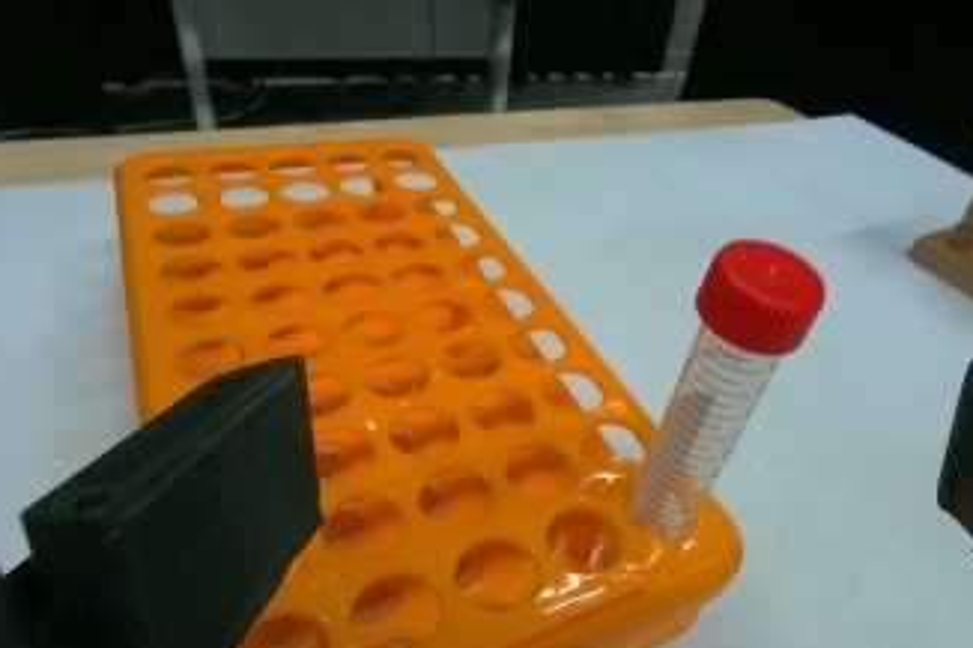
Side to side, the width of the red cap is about 19 mm.
